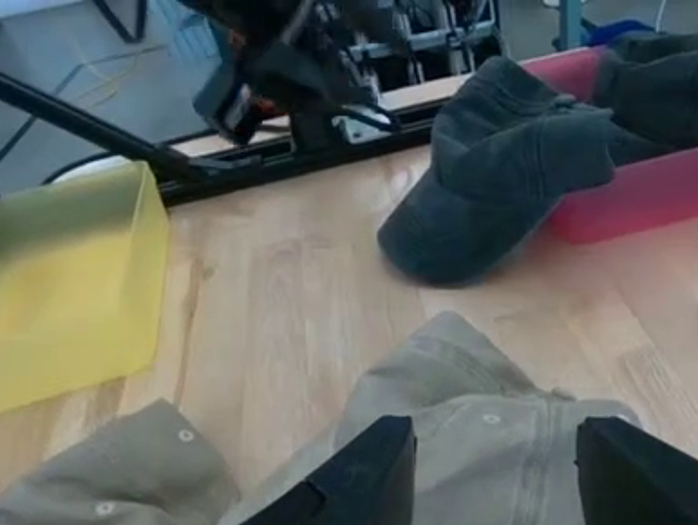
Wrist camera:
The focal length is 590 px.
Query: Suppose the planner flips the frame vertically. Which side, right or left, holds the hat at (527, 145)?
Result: right
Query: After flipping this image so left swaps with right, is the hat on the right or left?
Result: left
